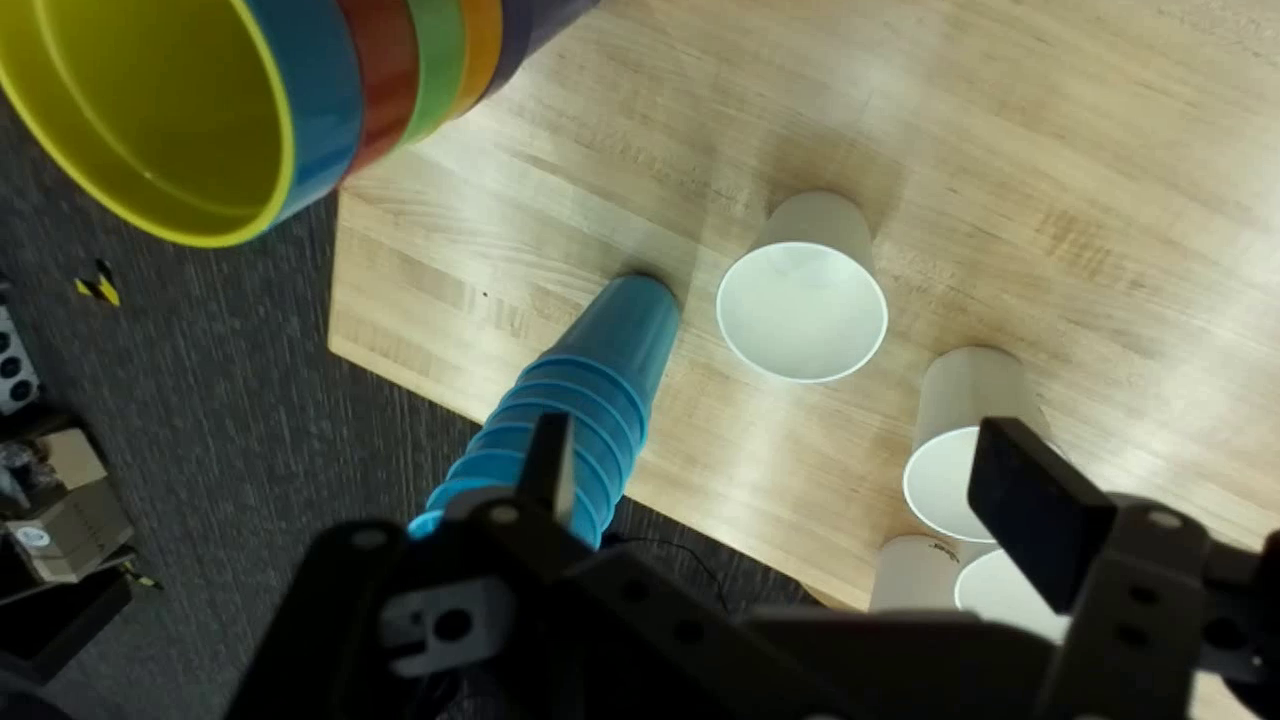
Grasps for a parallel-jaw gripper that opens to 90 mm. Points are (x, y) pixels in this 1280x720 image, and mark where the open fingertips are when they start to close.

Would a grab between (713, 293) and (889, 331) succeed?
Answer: Yes

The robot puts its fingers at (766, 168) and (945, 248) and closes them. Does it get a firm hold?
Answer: No

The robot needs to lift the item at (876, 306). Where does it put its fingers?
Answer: [[717, 267], [896, 309]]

